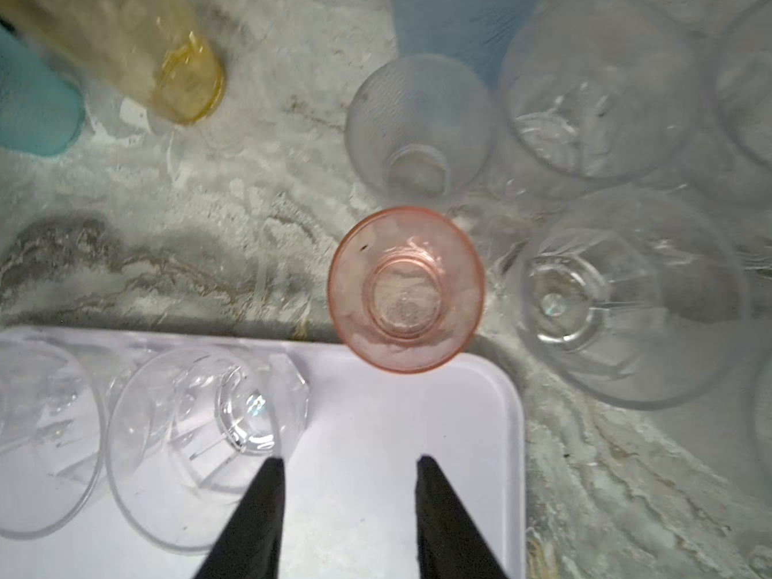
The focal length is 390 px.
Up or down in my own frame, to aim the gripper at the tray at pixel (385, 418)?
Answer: down
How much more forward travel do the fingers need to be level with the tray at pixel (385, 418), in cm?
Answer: 11.6
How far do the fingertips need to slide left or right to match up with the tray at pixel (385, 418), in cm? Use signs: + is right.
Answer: 1.9
